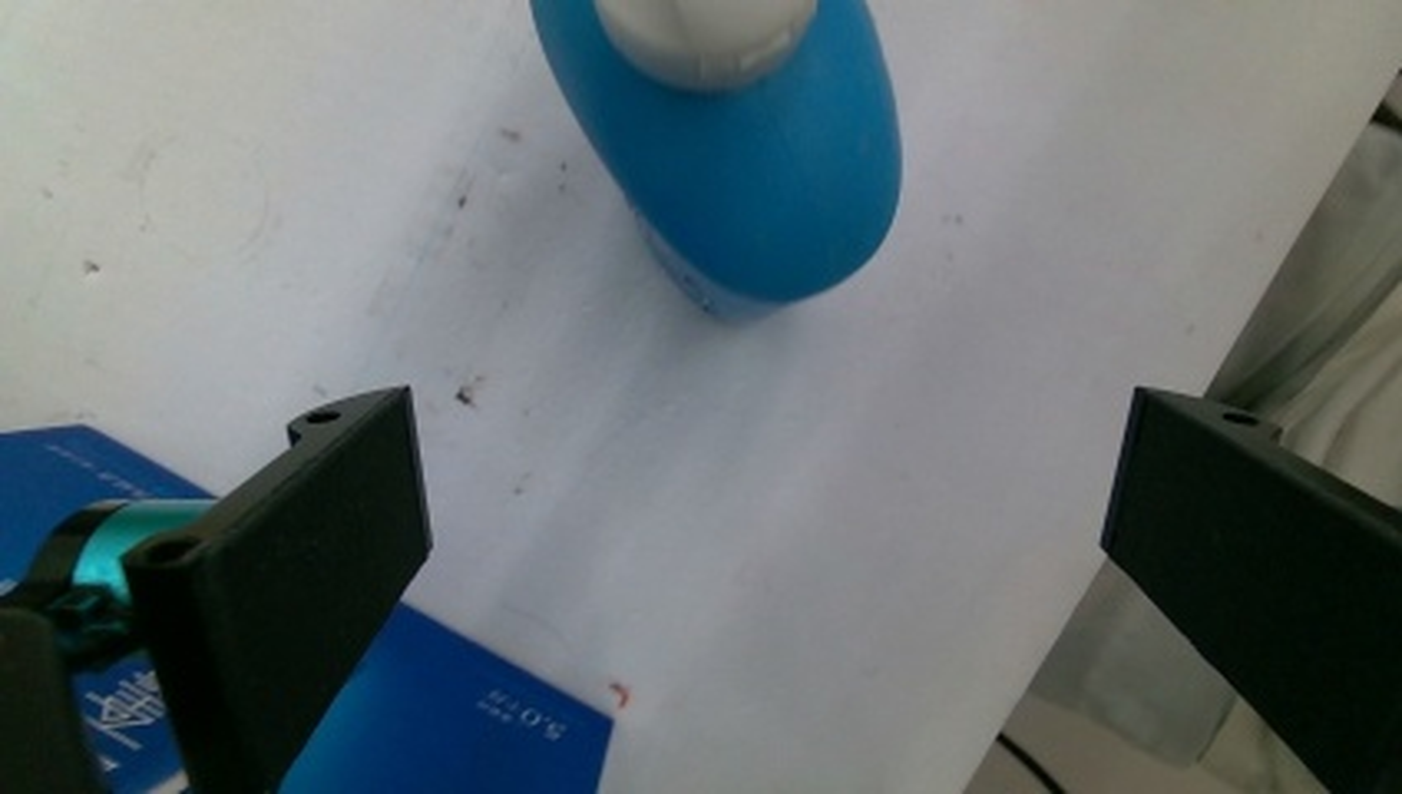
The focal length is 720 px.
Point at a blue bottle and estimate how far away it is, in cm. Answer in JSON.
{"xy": [755, 163], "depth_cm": 11.2}
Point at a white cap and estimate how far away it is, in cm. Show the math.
Pixel: (702, 44)
Opposite edges: (616, 46), (795, 46)
Size in pixels = 795 - 616 = 179 px
True size ≈ 2.4 cm
Distance from the camera = focal length * true size / size in pixels = 720 * 2.4 / 179 = 9.7 cm
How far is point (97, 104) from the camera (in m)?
0.275
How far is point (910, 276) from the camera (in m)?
0.281
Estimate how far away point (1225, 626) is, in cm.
7.9
